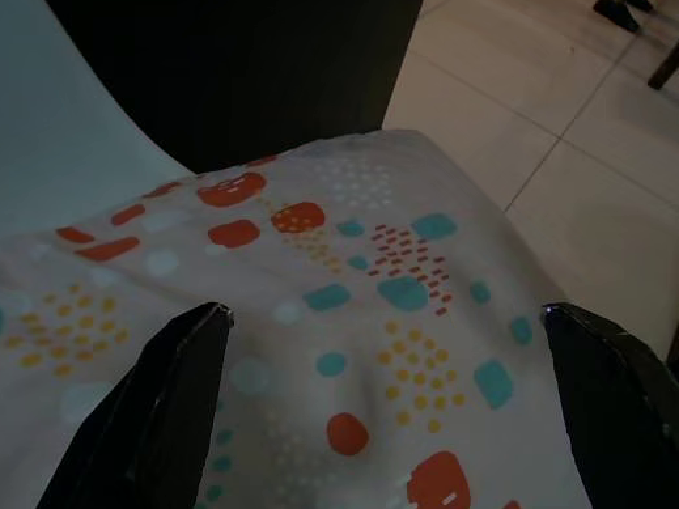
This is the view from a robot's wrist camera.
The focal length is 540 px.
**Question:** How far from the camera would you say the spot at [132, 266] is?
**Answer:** roughly 12.5 inches

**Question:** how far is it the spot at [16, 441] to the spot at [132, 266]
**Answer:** roughly 4.4 inches

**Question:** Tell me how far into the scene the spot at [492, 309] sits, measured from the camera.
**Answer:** roughly 13.3 inches

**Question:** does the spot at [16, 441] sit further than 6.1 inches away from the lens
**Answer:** yes

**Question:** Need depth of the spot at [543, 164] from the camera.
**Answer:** roughly 50.3 inches

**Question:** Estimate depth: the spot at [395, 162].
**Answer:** roughly 16.8 inches

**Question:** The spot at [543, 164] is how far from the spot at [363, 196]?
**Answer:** roughly 40.6 inches

